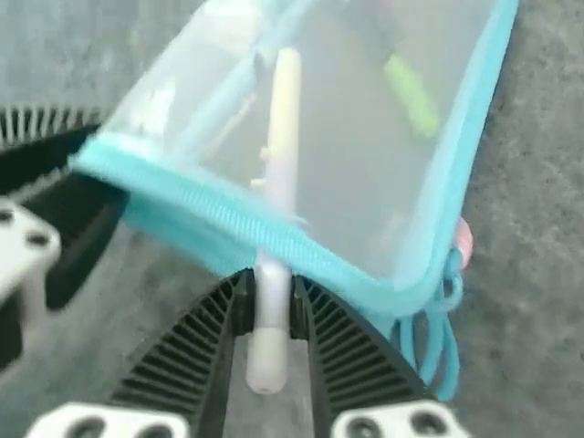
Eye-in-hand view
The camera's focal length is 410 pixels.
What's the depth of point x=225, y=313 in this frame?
11.2 cm.

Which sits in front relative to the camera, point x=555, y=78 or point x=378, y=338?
Point x=378, y=338.

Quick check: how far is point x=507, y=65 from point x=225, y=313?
20.7 cm.

